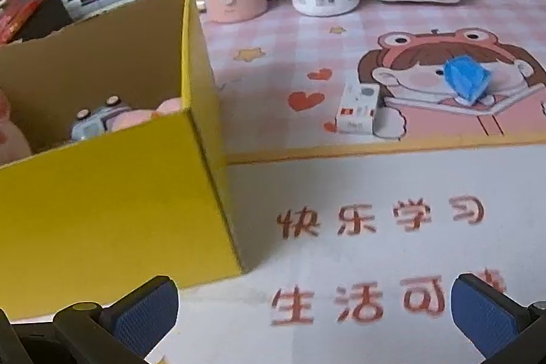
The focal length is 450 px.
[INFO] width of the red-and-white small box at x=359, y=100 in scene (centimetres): 3
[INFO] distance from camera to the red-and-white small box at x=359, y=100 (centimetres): 37
